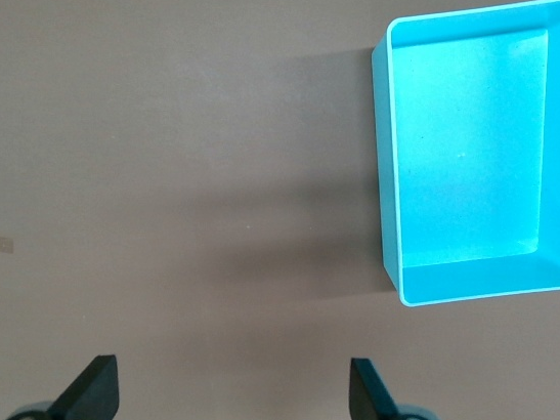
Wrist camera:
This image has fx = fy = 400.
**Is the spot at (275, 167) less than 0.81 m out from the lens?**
yes

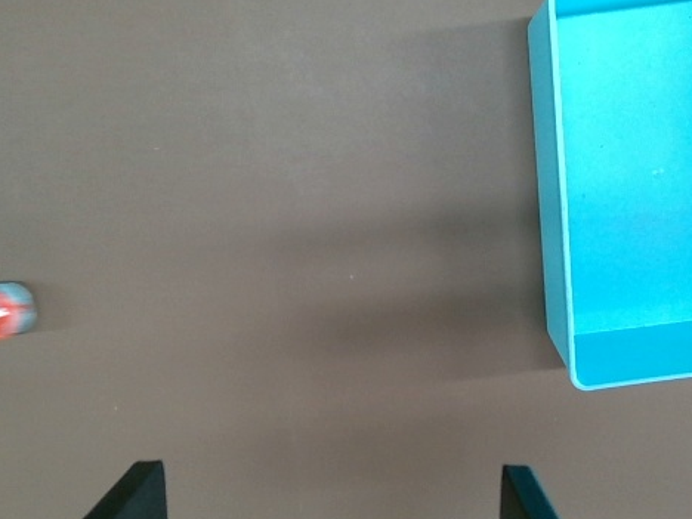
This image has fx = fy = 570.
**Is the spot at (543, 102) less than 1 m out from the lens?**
yes

